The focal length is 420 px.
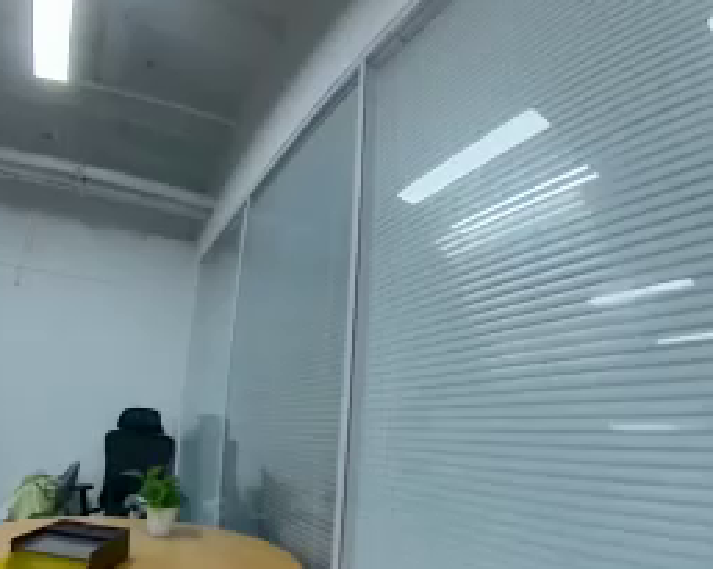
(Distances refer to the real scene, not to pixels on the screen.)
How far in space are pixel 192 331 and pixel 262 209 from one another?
1.32 metres

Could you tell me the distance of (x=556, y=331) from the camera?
668 mm

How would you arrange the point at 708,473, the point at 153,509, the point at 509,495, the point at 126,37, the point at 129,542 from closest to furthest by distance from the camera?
the point at 708,473 < the point at 509,495 < the point at 129,542 < the point at 153,509 < the point at 126,37

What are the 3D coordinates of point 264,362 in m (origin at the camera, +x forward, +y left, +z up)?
(1.644, 0.370, -0.308)

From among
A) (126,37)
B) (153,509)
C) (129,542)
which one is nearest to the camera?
(129,542)

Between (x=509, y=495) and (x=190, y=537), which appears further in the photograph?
(x=190, y=537)

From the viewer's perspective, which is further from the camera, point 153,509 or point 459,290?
point 153,509

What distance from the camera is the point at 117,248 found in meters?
3.12

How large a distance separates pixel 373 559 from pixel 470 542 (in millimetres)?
311

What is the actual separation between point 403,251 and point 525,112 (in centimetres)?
42.5

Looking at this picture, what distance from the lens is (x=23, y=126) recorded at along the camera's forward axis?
9.012 ft

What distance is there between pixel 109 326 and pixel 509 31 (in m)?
3.10

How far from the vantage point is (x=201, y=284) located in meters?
3.02

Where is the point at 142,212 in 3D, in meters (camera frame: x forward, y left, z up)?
(3.327, 1.771, 0.664)

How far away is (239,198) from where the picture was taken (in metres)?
2.52

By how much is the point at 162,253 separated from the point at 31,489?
2.06 metres

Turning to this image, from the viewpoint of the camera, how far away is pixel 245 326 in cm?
192.9

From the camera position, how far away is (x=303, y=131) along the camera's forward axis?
181.0 centimetres

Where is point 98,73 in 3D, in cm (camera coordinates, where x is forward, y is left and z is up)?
(283.0, 189.7, 169.9)

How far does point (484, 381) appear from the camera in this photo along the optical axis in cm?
76.0

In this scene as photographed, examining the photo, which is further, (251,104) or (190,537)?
(251,104)

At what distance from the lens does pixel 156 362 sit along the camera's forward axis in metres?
3.01

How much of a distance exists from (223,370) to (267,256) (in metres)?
0.68
